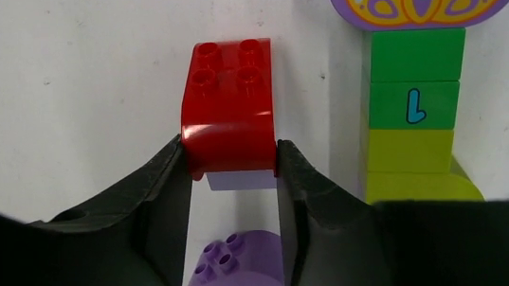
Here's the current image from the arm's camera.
The breadth of the red brick is about 3.2 cm.
Measured end to end, the red brick is approximately 6.3 cm.
The red brick appears at a camera distance of 13.2 cm.
